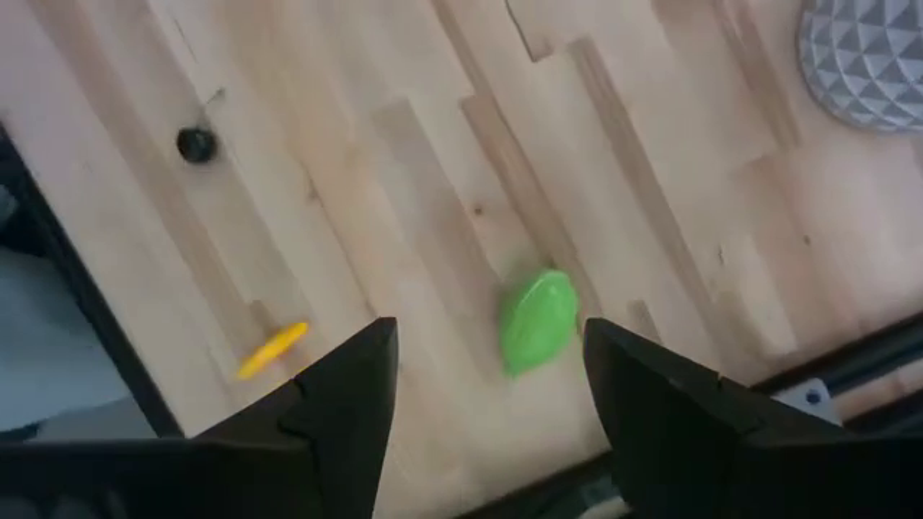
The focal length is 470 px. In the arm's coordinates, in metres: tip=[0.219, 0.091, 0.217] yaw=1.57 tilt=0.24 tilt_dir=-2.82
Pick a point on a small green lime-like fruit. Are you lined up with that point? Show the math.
Small green lime-like fruit: pixel (540, 312)
Where the gripper would land: (500, 240)
Gap right in the image ≈ 0.028 m
Gap up in the image ≈ -0.048 m
Image right, in the arm's axes = (cos(yaw), sin(yaw)) = (cos(1.57), sin(1.57)) = (0.001, 1.000)
Image up, in the arm's axes = (-sin(yaw), cos(yaw)) = (-1.000, 0.001)
Move = gap right · image right + gap up · image up = 0.028 · (0.001, 1.000) + (-0.048) · (-1.000, 0.001) = (0.048, 0.028) m
New position = tip + move = (0.219, 0.091) + (0.048, 0.028) = (0.267, 0.119) m
Length of the move = √(0.048² + 0.028²) = 0.056 m
Lined up (within 0.02 m)? 0.056 ≥ 0.02, so no
